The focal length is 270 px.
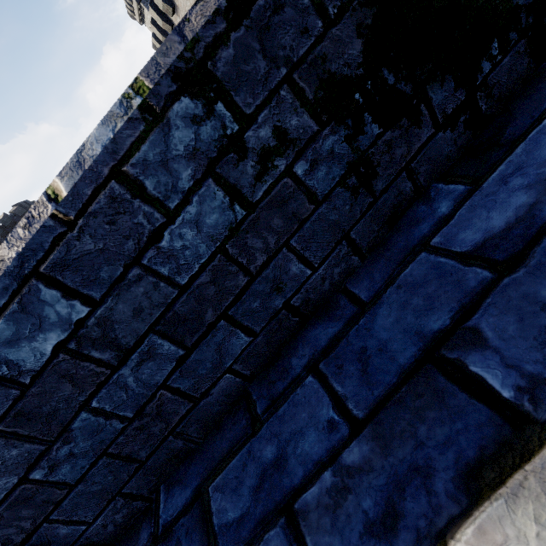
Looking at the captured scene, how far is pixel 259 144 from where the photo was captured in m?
0.88

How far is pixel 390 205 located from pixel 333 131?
15.9 inches

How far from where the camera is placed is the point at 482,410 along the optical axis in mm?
671

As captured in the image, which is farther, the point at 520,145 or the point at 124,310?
the point at 520,145

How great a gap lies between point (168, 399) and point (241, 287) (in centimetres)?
56

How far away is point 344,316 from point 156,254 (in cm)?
74

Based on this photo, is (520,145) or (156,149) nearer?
(156,149)

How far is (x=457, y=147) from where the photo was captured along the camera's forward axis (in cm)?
116

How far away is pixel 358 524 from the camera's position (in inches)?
28.0

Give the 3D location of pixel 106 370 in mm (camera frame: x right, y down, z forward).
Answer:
(-597, 349, 977)

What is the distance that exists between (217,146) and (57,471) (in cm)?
135

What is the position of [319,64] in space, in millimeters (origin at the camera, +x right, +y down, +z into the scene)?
(145, -652, 854)

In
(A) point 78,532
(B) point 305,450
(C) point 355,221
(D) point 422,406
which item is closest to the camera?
(D) point 422,406

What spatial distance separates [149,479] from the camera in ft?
4.07

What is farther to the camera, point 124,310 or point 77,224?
point 124,310

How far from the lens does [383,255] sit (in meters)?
1.15

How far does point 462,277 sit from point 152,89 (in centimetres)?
106

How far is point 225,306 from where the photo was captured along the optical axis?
1051 mm

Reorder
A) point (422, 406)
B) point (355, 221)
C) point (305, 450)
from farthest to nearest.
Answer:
point (355, 221) > point (305, 450) > point (422, 406)

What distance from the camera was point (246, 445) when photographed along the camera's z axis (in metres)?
1.07

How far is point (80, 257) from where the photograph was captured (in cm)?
82

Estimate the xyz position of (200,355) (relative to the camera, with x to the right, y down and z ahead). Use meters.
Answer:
(-0.29, 0.33, 1.09)

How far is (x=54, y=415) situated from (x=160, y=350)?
42 centimetres
